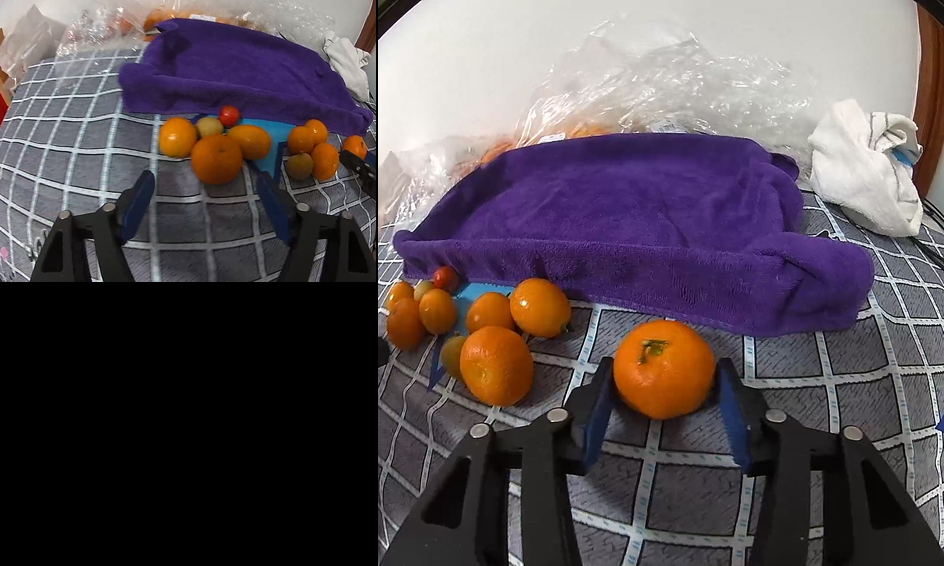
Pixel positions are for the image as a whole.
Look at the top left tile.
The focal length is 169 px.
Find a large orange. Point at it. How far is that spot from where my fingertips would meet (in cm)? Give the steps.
Where the fingertips would meet: at (205, 173), depth ≈ 13.1 cm
Large orange: at (216, 158), depth ≈ 12.1 cm
Forward = object depth - fingertip depth = 12.1 - 13.1 = -1.0 cm
Right of the fingertips ≈ 0.8 cm
Down from the fingertips ≈ -1.4 cm
Straight-line distance = sqrt(forward^2 + right^2 + down^2) = sqrt((-1.0)^2 + 0.8^2 + (-1.4)^2) = 1.9 cm
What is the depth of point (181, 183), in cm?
12.9
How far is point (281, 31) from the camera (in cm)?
31.6
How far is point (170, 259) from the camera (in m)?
0.092
